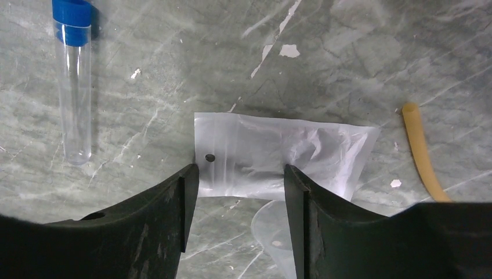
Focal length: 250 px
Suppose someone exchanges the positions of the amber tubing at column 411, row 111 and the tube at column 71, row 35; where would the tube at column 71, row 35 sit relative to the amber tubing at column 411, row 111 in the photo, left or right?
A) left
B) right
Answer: B)
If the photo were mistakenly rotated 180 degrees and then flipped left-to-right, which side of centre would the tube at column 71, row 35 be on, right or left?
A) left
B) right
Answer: A)
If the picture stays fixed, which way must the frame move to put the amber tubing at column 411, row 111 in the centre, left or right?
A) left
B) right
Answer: B)
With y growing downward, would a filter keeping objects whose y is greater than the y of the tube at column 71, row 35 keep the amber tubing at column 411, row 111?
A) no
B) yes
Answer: B)
